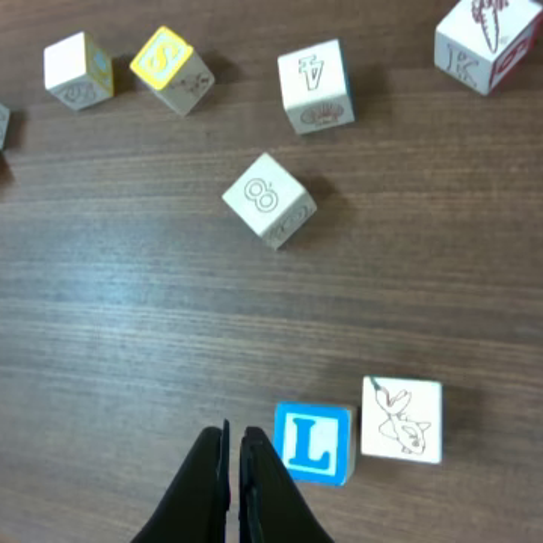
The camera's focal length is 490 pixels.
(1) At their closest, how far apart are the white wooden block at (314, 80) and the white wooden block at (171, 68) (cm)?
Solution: 5 cm
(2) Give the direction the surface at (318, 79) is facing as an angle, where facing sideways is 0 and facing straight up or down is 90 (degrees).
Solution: 86°
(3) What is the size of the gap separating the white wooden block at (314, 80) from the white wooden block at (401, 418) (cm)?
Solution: 12 cm
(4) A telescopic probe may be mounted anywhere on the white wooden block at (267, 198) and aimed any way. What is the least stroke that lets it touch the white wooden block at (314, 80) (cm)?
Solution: 2 cm
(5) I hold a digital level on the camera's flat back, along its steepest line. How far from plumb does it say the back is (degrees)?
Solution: 70°
